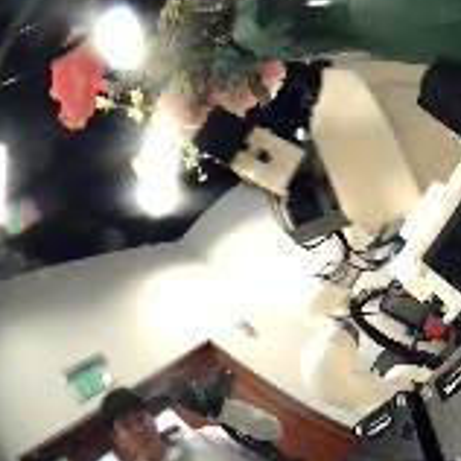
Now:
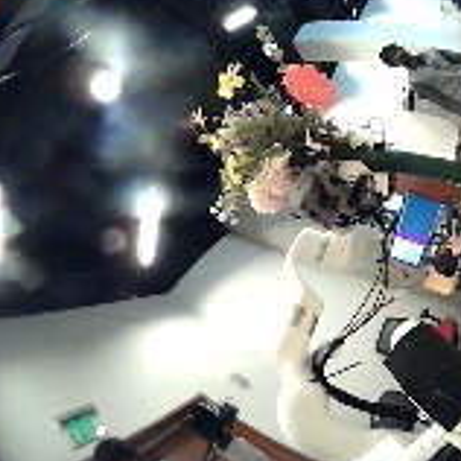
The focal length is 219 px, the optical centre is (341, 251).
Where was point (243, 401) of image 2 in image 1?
[249, 349]
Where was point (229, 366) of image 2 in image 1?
[236, 313]
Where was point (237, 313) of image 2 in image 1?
[246, 262]
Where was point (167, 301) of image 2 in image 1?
[176, 249]
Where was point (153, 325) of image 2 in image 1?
[161, 273]
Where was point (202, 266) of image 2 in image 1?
[212, 215]
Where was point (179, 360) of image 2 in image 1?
[187, 307]
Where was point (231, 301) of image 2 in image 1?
[241, 250]
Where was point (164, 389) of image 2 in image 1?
[172, 336]
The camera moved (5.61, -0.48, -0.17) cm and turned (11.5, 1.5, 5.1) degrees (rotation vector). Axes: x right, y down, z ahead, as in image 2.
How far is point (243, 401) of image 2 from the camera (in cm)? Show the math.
Match in image 1: (249, 349)
Lens distortion: too large to triangulate
Estimated depth ≈ 140.9 cm
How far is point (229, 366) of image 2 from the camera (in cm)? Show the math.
Match in image 1: (236, 313)
Lens distortion: too large to triangulate
Estimated depth ≈ 166.2 cm
